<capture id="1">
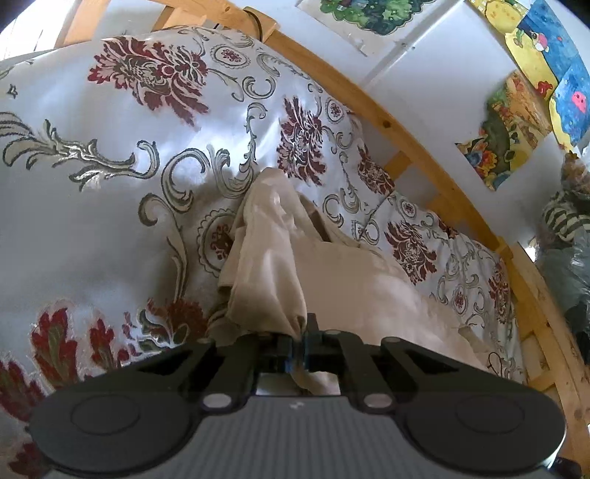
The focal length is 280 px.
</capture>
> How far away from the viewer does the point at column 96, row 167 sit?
About 132 millimetres
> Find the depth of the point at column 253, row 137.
About 343 millimetres
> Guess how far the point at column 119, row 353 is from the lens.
About 121 millimetres
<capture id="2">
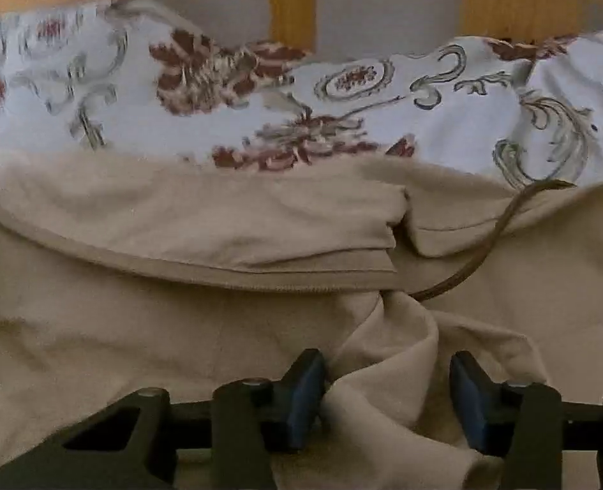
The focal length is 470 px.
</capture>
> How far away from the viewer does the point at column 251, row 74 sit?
About 422 millimetres
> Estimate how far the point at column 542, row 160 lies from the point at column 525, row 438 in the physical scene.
About 204 millimetres
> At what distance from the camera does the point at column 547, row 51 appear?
About 323 millimetres
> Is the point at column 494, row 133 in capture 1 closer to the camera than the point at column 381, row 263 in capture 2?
No
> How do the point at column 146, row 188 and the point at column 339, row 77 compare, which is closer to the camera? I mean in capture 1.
The point at column 146, row 188
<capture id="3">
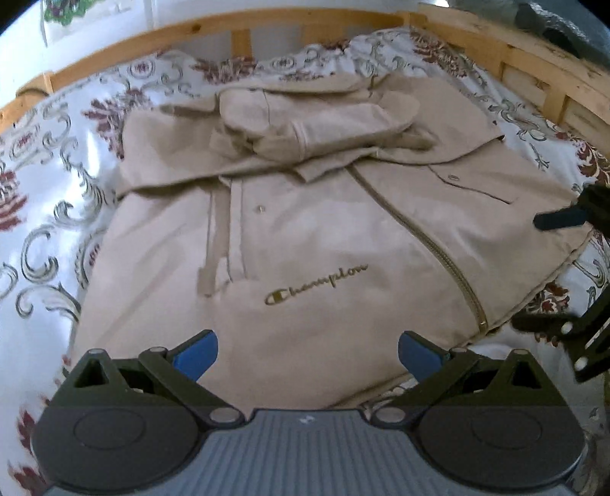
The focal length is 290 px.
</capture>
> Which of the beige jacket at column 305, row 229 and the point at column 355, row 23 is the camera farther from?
The point at column 355, row 23
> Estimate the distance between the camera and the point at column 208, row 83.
About 498 millimetres
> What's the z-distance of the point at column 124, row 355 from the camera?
About 154 millimetres
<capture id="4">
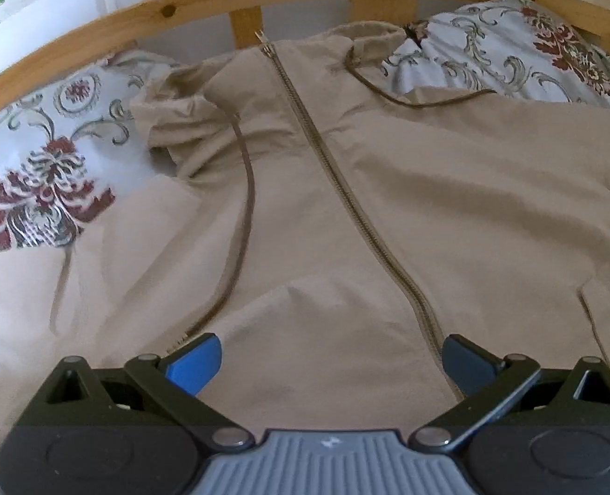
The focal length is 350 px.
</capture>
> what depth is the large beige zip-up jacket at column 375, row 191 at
About 274 millimetres
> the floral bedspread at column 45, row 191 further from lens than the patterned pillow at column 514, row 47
No
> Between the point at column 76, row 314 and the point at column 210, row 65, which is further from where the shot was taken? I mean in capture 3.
The point at column 210, row 65
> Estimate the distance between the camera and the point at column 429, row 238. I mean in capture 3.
About 225 millimetres
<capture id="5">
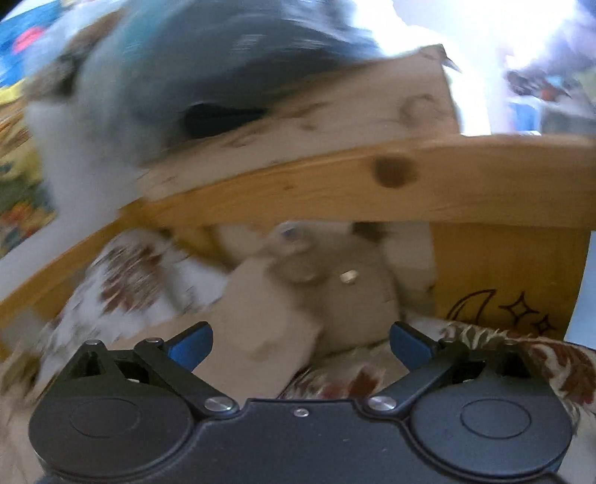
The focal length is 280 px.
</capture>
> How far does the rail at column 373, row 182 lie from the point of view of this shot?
About 185 millimetres
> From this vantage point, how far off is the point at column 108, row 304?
About 379 millimetres
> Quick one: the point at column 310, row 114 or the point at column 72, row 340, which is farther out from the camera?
The point at column 72, row 340
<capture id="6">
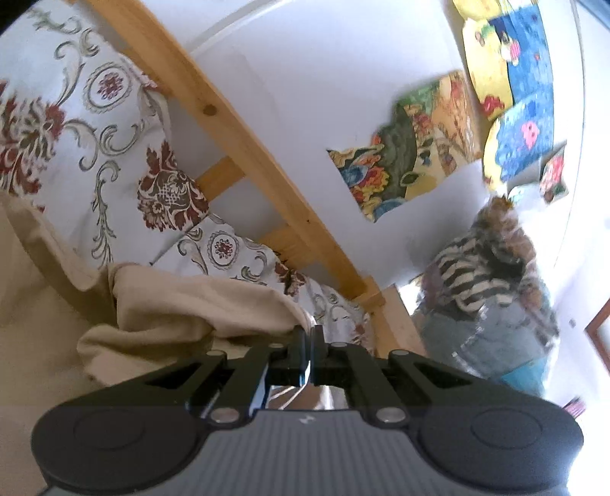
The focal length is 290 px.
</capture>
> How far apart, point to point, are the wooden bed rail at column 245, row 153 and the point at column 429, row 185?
About 468 millimetres
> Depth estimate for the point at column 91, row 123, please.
About 225 millimetres
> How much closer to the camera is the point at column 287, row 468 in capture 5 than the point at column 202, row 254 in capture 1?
181 millimetres
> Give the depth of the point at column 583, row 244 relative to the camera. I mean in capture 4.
About 209 millimetres
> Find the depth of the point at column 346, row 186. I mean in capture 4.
About 282 millimetres
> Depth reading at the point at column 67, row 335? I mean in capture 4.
About 204 millimetres
